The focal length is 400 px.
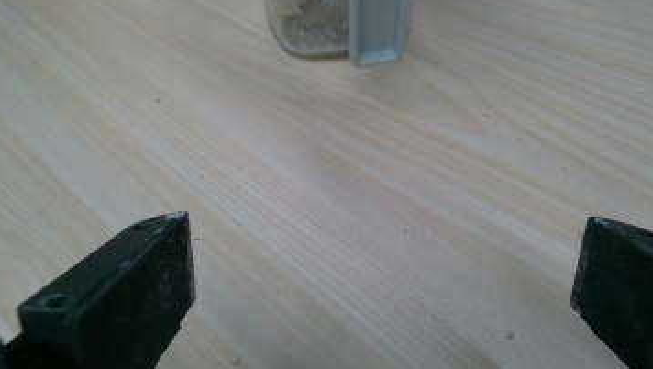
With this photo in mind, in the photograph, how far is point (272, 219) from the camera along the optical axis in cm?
14.8

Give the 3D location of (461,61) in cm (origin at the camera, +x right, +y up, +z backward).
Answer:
(6.9, 6.3, -20.3)

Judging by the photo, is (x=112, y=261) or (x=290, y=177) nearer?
(x=112, y=261)

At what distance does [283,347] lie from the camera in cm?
12.0

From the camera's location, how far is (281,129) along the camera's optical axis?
6.94 inches

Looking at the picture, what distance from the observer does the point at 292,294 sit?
131 mm

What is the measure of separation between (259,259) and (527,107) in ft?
0.454

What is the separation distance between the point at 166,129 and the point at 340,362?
124 mm

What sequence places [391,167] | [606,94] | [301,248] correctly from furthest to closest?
1. [606,94]
2. [391,167]
3. [301,248]

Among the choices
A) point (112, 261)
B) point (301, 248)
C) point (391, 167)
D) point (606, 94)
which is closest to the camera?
point (112, 261)

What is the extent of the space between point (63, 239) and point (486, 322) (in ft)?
0.491

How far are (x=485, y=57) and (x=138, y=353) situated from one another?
0.659 ft

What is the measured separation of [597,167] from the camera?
0.522 ft

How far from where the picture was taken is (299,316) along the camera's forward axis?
0.414 ft

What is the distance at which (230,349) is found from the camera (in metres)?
0.121

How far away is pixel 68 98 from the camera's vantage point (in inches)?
7.54

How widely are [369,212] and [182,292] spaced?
0.081m

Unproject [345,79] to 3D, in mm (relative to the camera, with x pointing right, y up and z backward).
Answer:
(10, 51, -196)

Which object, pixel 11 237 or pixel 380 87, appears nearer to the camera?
pixel 11 237

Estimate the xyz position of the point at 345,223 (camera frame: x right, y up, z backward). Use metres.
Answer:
(0.007, -0.014, -0.147)

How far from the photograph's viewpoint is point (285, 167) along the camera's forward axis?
0.163 metres

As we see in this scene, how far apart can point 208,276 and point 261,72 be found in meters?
0.108

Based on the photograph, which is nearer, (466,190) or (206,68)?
(466,190)
